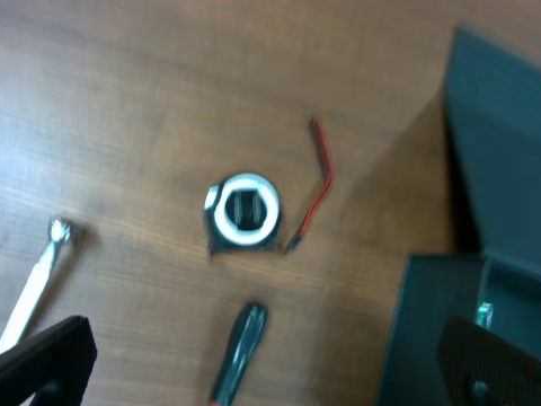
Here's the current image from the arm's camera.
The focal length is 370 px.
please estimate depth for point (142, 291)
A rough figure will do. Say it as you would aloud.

two hundred fifty-eight millimetres

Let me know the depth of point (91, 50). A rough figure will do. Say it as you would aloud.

two hundred sixty-eight millimetres

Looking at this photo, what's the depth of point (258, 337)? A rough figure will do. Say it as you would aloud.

two hundred sixty-one millimetres

